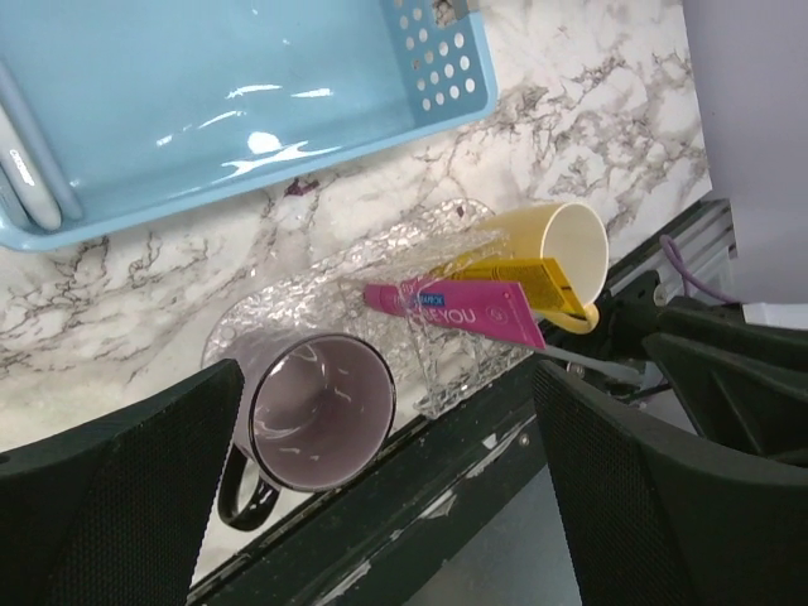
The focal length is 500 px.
(1) Would the yellow mug at x=564, y=232 be cut away before the middle if you cropped the photo bit by bit from its right side?
Solution: Yes.
(2) Does the left half of the photo contain less or more of the blue basket at x=169, y=106 than the right half?
Solution: More.
(3) Which way should the camera pan to bring the blue basket at x=169, y=106 to the centre of the view, left or right?
Solution: Left.
